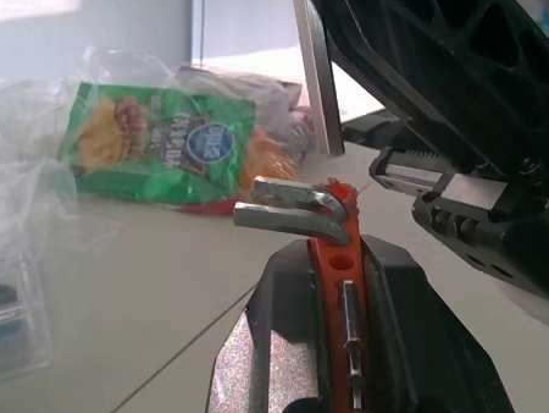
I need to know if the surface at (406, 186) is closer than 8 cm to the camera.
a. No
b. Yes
a
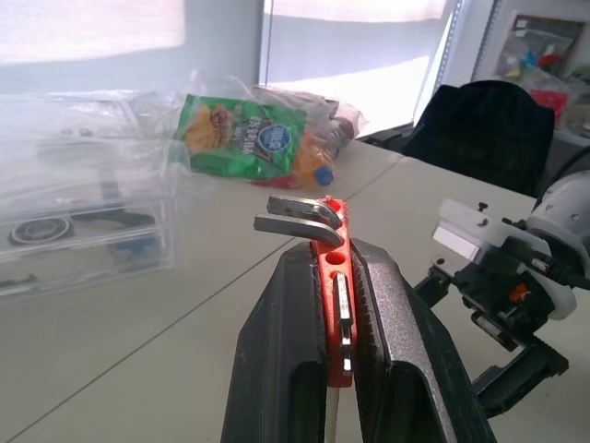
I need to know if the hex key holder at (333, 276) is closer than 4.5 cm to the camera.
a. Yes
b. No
b
